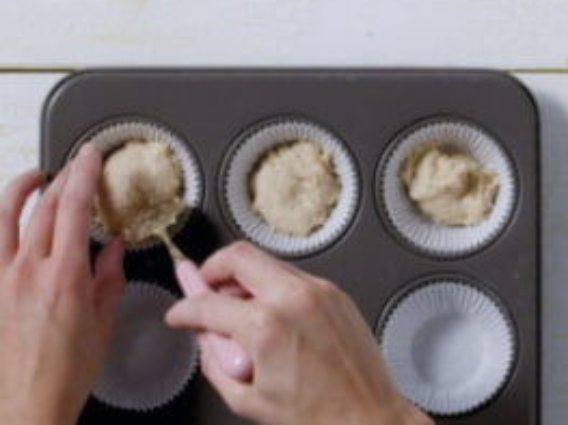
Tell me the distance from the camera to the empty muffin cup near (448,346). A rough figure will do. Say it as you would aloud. ninety-five centimetres
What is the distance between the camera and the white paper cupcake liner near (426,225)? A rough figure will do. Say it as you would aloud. ninety-four centimetres
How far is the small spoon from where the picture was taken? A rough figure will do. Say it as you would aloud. eighty-two centimetres
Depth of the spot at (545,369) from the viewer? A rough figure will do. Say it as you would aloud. ninety-five centimetres
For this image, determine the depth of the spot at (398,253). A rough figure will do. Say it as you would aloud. ninety-three centimetres
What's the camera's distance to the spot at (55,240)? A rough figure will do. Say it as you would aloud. eighty-eight centimetres
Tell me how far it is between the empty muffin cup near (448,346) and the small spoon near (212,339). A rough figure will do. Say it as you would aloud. sixteen centimetres
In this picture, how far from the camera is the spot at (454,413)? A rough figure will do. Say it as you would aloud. ninety-three centimetres
